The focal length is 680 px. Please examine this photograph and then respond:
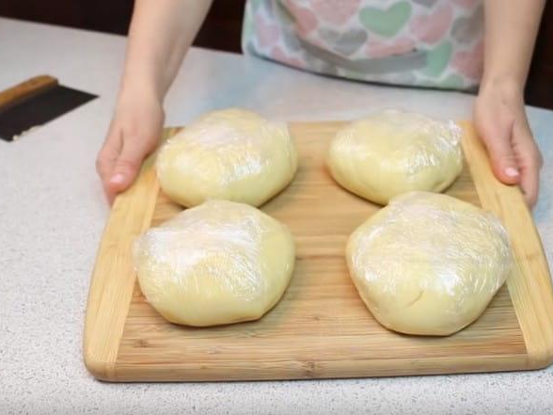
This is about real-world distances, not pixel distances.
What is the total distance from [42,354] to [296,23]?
2.59 ft

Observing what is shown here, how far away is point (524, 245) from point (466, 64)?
53 cm

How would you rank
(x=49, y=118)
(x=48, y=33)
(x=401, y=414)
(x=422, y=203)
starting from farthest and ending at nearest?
(x=48, y=33) → (x=49, y=118) → (x=422, y=203) → (x=401, y=414)

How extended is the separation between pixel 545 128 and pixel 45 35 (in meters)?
1.10

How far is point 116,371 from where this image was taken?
673 millimetres

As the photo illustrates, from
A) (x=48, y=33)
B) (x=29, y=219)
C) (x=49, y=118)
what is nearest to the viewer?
(x=29, y=219)

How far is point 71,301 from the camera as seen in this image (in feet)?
2.61

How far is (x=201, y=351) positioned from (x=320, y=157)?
0.38 m

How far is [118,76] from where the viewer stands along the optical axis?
1.34 metres

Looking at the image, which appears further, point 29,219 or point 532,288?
point 29,219

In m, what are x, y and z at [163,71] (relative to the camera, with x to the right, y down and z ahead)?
(-0.18, -0.22, 1.08)

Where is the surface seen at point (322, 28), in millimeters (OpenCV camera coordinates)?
(82, -322, 1215)

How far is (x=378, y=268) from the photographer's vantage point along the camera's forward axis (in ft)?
2.26

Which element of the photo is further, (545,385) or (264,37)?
(264,37)

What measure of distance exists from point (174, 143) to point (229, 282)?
285mm

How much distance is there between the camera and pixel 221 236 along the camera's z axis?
2.36ft

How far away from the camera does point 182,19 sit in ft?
3.65

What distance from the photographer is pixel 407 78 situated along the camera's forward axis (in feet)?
3.98

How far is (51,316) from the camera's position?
0.78m

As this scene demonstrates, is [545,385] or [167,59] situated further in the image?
[167,59]

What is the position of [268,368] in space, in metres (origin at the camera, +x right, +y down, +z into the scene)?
(-0.01, 0.16, 0.66)

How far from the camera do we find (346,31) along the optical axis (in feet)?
3.93

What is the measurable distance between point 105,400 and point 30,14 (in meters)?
2.20
